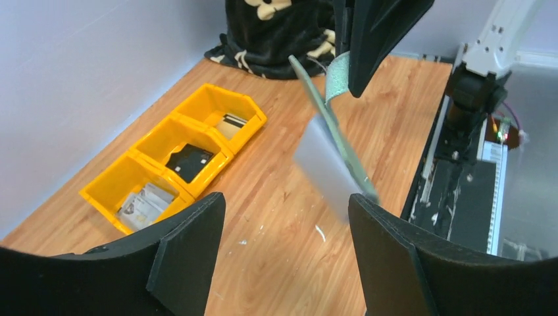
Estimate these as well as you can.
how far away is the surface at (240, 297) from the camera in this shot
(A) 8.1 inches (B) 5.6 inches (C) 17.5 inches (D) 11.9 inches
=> (C) 17.5 inches
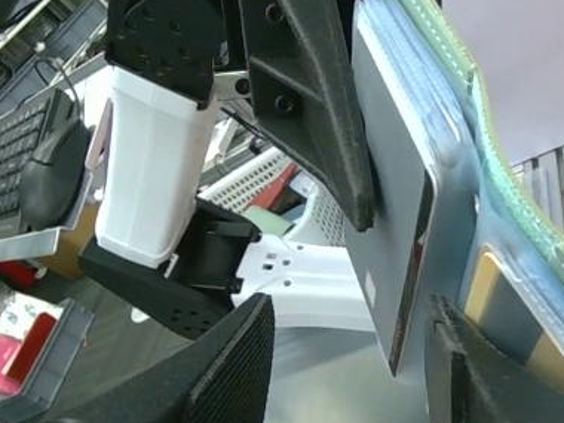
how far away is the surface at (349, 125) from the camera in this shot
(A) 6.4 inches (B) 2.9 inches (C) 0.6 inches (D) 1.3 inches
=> (A) 6.4 inches
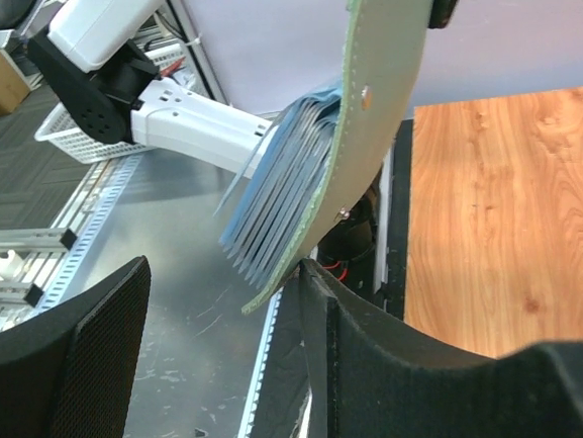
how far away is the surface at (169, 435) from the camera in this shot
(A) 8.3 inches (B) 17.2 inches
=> (B) 17.2 inches
